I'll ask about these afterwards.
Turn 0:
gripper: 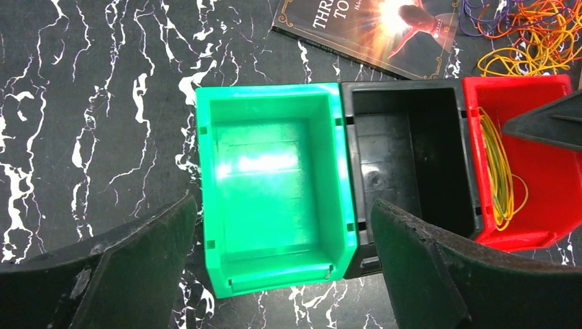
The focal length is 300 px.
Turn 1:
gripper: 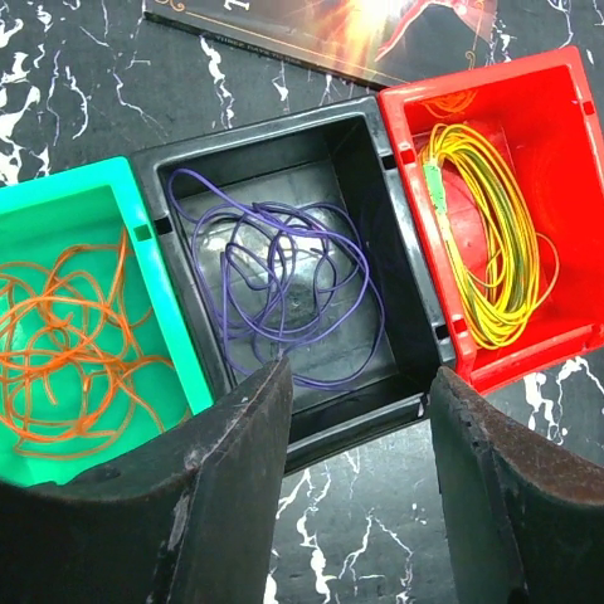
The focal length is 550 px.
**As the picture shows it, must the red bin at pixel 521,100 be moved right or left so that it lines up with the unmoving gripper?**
left

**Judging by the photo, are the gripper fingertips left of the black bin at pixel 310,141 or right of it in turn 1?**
right

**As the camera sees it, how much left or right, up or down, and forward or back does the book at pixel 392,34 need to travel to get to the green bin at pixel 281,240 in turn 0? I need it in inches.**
left 5.1in; down 9.1in; back 1.5in

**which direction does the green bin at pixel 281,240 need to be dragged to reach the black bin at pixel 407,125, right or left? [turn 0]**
right

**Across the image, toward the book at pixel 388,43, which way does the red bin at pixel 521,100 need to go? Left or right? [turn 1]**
left

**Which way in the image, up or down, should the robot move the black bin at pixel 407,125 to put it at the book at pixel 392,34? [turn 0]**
up

